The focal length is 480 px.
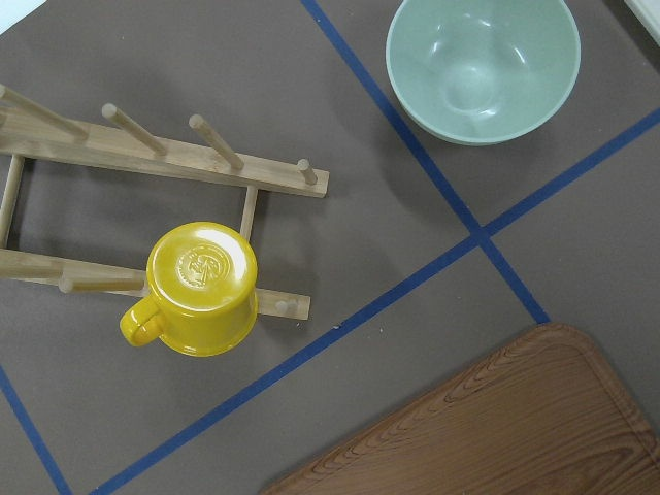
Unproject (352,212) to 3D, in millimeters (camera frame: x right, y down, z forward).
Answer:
(18, -30, 393)

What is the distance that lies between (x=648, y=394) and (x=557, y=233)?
13.7 cm

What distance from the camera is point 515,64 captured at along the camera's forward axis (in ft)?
1.22

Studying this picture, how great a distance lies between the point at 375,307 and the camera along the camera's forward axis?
1.259 ft

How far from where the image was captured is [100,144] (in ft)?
1.16

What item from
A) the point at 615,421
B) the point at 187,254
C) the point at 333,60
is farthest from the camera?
the point at 333,60

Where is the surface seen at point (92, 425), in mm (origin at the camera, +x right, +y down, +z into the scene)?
(-198, 146, 397)

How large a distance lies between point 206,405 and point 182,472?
57 millimetres

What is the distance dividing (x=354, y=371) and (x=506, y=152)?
214 millimetres

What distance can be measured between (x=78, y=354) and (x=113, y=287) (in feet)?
0.43

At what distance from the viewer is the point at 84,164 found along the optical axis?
0.41 metres

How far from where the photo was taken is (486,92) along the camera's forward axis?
37.8 centimetres

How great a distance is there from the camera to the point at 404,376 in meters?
0.38

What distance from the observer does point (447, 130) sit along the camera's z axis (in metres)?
0.36

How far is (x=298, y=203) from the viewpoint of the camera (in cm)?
39.8

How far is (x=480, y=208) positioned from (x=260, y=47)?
0.23 meters

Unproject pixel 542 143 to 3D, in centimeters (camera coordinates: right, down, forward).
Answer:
(17.0, -8.5, 38.3)

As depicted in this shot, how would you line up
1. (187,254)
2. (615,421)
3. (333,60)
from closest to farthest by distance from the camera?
(187,254) < (615,421) < (333,60)

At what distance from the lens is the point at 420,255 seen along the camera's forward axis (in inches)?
15.14

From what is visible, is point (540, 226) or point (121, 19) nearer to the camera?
point (540, 226)

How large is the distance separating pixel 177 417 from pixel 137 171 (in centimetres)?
20.9

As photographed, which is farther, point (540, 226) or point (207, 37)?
point (207, 37)

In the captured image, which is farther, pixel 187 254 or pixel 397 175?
pixel 397 175
